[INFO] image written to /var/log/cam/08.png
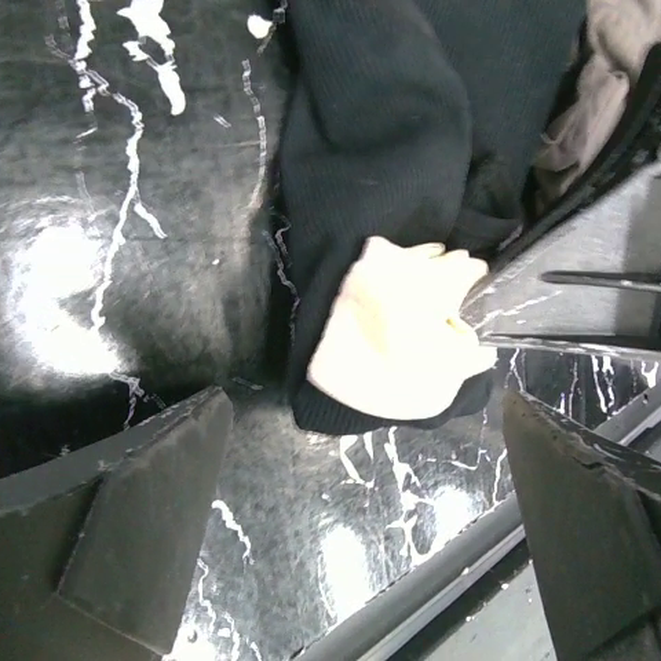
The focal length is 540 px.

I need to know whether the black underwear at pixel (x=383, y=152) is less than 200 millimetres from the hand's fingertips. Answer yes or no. Yes.
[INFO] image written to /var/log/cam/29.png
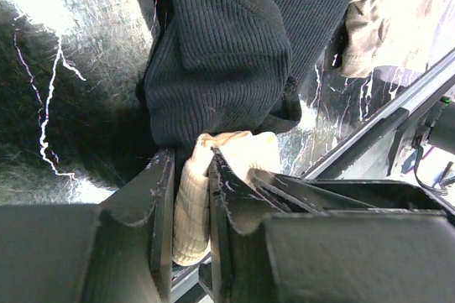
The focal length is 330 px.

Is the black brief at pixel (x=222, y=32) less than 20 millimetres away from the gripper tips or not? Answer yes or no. No.
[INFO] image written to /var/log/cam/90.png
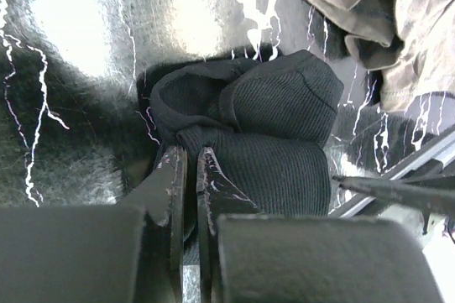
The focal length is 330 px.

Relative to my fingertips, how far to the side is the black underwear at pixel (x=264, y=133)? The TCP must translate sideways to align with the black underwear at pixel (x=264, y=133), by 36 millimetres right.
